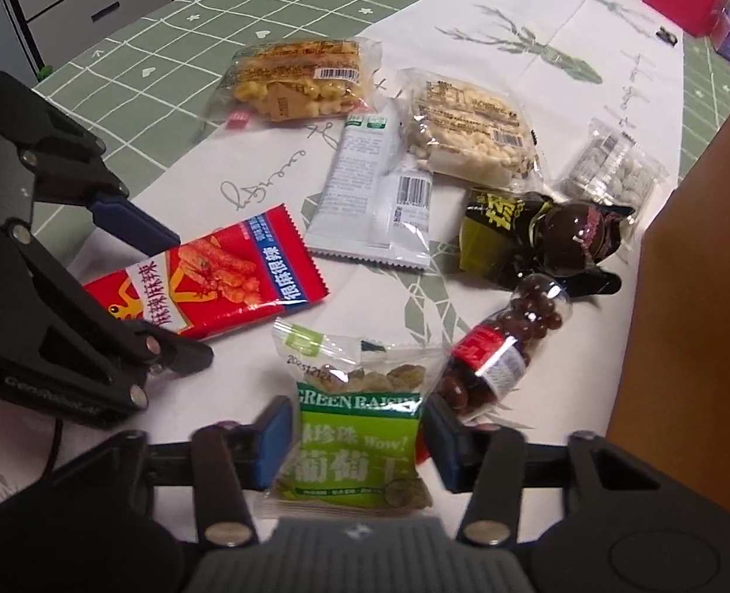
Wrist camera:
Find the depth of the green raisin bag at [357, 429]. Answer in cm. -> 12.7 cm
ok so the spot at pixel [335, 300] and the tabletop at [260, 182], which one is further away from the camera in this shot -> The tabletop at [260, 182]
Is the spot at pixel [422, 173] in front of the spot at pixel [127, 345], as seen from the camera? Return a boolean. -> False
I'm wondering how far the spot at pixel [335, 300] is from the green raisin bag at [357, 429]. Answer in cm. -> 9.3 cm
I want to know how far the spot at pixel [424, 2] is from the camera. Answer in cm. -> 38.1 cm
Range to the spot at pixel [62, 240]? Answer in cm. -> 22.2 cm
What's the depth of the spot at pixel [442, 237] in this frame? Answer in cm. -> 23.1 cm
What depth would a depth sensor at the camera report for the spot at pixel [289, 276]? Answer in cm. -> 20.2 cm
